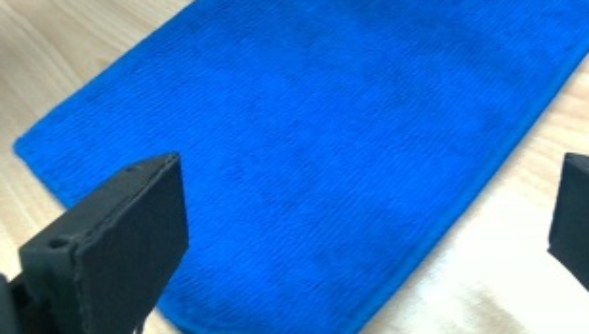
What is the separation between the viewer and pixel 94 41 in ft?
0.752

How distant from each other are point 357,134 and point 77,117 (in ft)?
0.401

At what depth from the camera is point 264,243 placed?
147 millimetres

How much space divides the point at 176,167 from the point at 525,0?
0.173 metres

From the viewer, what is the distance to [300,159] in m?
0.159

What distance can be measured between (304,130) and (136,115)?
0.073m

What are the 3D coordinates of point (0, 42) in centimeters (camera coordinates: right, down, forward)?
(-16.5, -7.0, 24.5)

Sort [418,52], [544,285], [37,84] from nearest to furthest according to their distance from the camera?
[544,285] → [418,52] → [37,84]

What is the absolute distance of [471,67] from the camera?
0.164m

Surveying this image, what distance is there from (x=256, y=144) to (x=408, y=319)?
0.084m

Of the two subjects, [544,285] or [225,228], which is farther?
[225,228]

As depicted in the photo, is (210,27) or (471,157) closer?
(471,157)

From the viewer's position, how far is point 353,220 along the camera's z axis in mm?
144

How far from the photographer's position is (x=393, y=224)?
0.142 m

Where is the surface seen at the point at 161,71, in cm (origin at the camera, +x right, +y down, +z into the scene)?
(-5.9, -4.3, 18.7)

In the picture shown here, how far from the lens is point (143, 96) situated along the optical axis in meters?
0.184

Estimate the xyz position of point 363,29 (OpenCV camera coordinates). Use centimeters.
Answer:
(3.1, -6.2, 18.2)

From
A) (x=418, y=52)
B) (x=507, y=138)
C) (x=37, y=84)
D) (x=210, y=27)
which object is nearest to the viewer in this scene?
(x=507, y=138)

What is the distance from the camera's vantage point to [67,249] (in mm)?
60

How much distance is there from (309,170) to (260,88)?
45 mm

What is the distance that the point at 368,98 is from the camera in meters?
0.166
